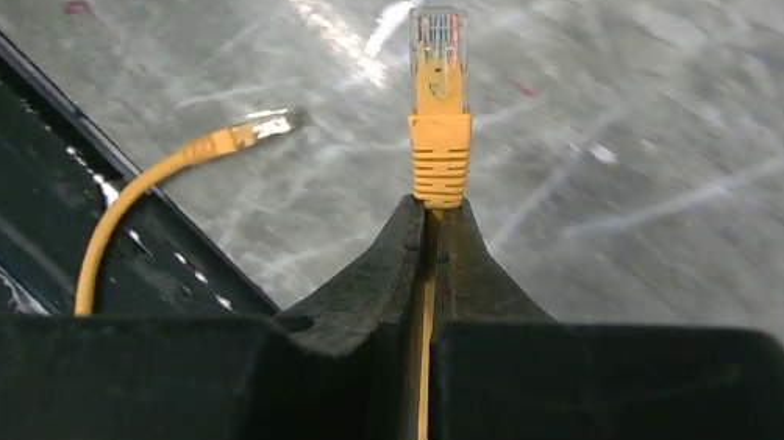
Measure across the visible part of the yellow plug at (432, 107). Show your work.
True size ≈ 1.2 cm
Edge pixels: (411, 107), (467, 107)
Apparent size = 467 − 411 = 56 px
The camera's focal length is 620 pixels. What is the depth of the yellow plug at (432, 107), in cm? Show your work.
Distance from the camera = focal length × true size / apparent size = 620 × 1.2 / 56 = 13.3 cm
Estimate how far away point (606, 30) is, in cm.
20.8
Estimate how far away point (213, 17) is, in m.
0.227
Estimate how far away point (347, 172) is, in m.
0.230
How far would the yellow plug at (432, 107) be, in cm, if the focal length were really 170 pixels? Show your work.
Distance from the camera = focal length × true size / apparent size = 170 × 1.2 / 56 = 3.6 cm
